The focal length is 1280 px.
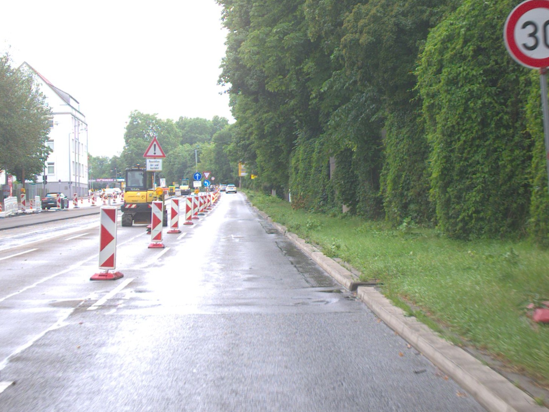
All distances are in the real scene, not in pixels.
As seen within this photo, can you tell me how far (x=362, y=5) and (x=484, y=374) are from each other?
2741 cm

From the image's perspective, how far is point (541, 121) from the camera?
22.4 m

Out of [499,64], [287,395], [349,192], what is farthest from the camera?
[349,192]

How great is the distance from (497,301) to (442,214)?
18476 mm

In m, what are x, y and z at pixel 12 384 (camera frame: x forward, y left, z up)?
(10.25, 2.09, -1.42)

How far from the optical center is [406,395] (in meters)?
9.61

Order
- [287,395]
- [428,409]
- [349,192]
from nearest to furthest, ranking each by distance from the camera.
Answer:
[428,409] < [287,395] < [349,192]

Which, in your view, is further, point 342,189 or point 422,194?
point 342,189

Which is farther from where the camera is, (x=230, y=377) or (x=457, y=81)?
(x=457, y=81)

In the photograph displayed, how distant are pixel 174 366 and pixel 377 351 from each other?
2154 mm

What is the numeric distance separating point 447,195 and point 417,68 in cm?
616

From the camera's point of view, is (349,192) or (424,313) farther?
(349,192)

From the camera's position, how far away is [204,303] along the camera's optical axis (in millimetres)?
18253

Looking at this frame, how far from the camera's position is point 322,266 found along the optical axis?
92.3 ft

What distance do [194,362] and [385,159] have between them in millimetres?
30608

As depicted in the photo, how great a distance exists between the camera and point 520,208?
84.7ft

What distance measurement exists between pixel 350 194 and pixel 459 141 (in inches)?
1094

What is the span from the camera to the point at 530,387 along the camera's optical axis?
897 centimetres

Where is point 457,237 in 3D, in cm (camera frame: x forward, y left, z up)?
(2689, -382, -67)

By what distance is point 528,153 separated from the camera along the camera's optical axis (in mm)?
25565

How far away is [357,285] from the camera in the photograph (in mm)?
20211

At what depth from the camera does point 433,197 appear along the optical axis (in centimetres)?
3302

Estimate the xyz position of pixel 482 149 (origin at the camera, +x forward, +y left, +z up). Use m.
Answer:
(26.33, -4.25, 1.16)
